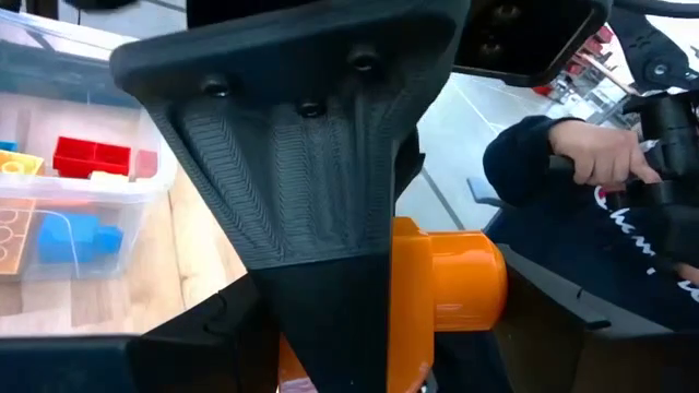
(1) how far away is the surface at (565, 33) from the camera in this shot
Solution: 4.0 inches
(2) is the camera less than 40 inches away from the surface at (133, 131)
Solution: yes
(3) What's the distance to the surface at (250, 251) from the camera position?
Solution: 2.6 inches
